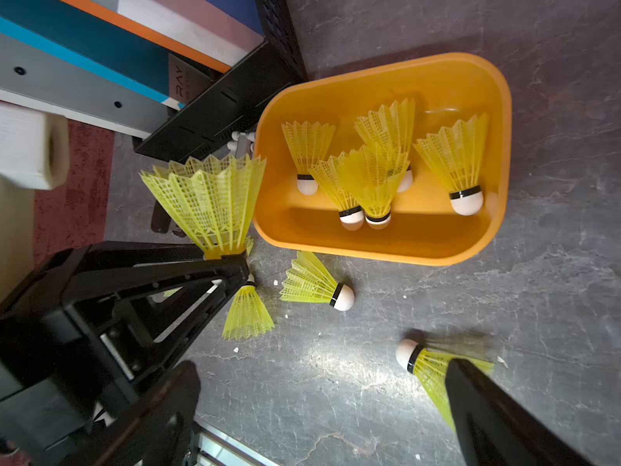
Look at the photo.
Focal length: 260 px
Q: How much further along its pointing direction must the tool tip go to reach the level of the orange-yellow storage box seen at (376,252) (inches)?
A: 5.5
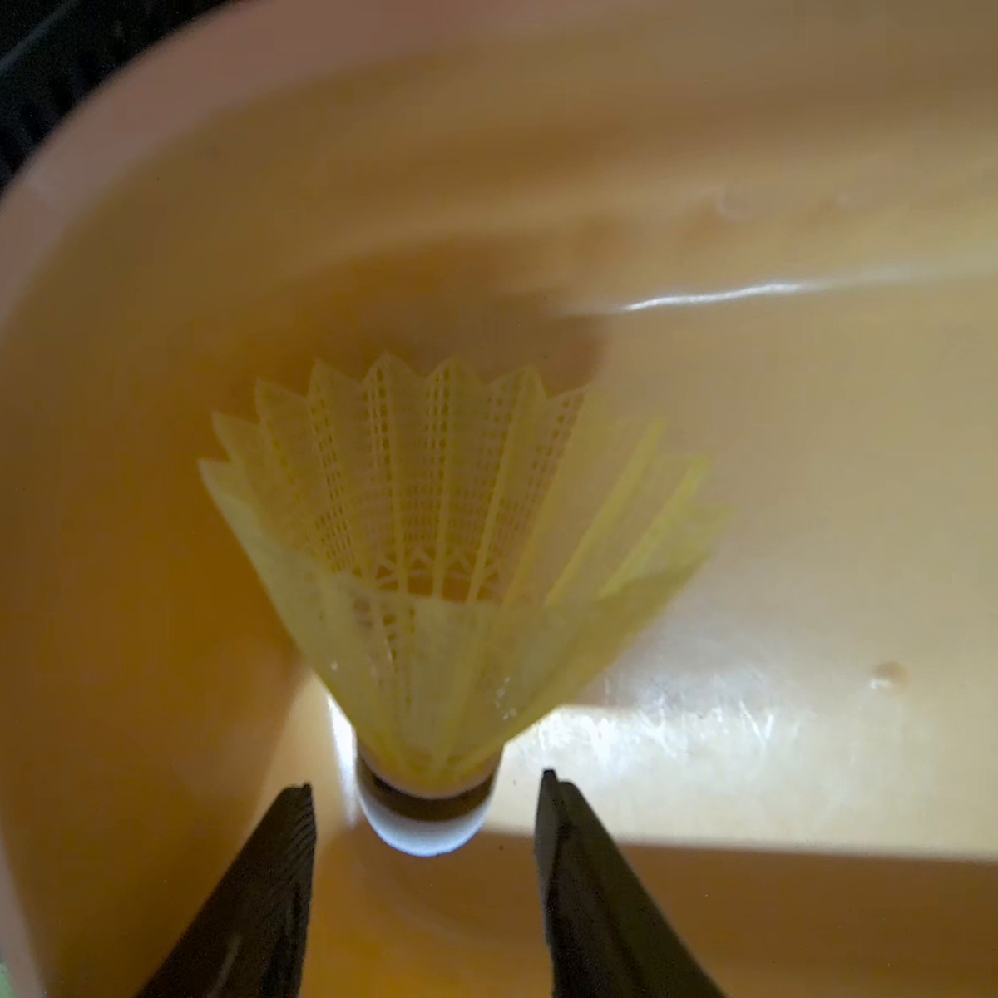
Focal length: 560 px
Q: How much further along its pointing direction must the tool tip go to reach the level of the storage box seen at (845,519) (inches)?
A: 0.8
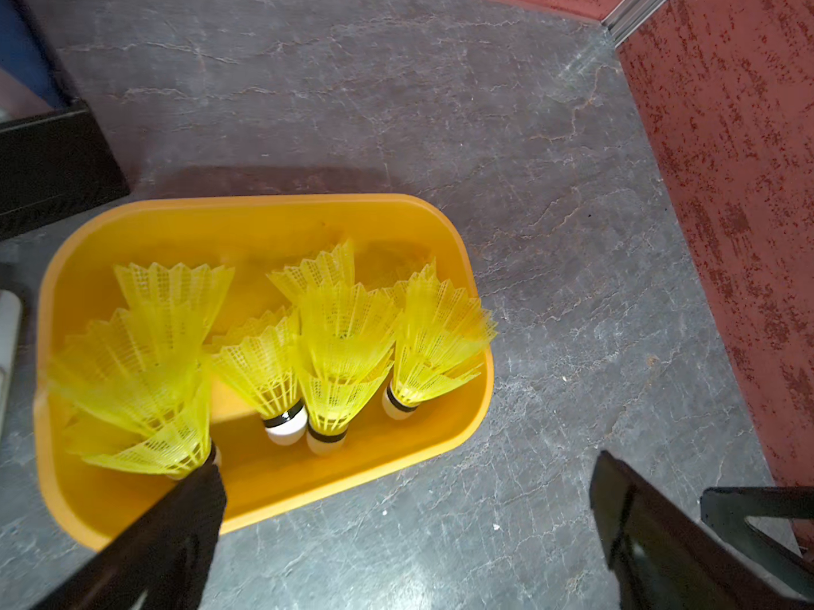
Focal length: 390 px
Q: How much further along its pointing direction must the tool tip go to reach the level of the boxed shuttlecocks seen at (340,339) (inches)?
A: 4.8
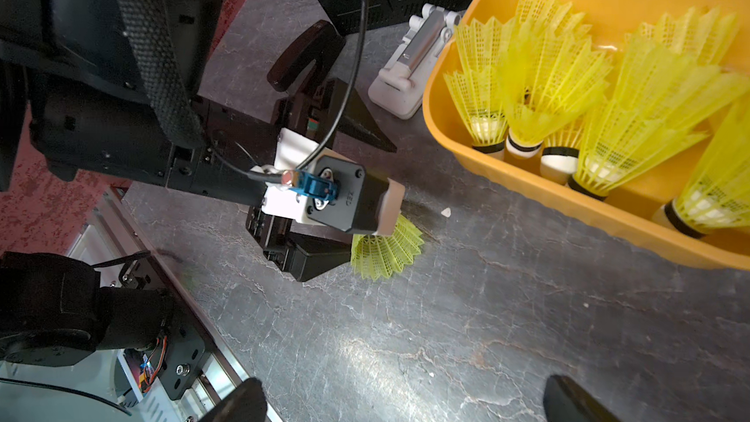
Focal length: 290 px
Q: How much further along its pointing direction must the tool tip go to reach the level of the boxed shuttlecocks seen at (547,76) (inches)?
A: 6.5
